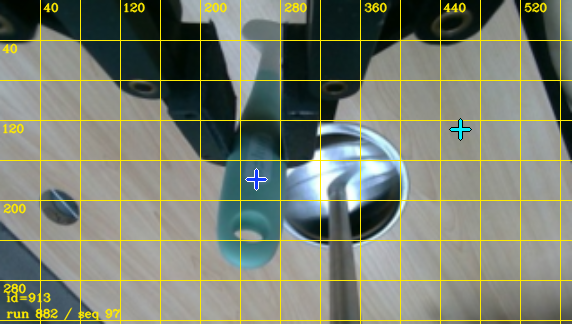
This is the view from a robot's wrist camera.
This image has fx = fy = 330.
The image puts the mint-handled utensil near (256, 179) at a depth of 9.3 centimetres.
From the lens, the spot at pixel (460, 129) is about 31.1 centimetres away.
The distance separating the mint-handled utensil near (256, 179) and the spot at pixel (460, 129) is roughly 28.1 centimetres.
